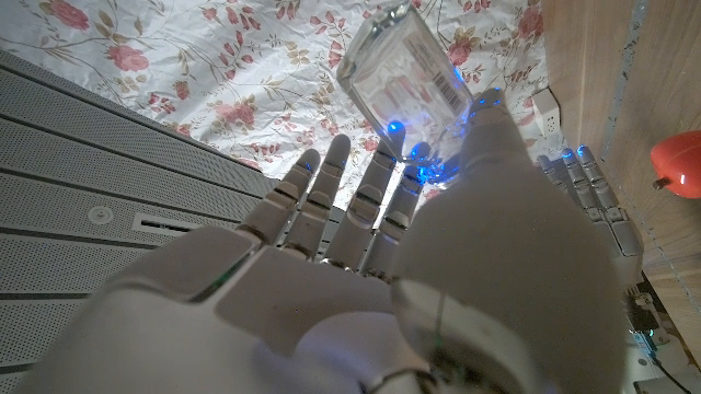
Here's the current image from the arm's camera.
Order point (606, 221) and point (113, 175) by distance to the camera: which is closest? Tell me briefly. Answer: point (606, 221)
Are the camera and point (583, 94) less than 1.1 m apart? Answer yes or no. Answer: yes
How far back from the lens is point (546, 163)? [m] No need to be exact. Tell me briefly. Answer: 0.43 m, roughly.
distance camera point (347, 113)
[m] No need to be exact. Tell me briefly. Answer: 0.66 m from the camera.
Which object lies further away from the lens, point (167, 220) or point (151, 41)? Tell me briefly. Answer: Point (167, 220).
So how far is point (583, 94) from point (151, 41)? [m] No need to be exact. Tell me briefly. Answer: About 0.89 m, straight-line.
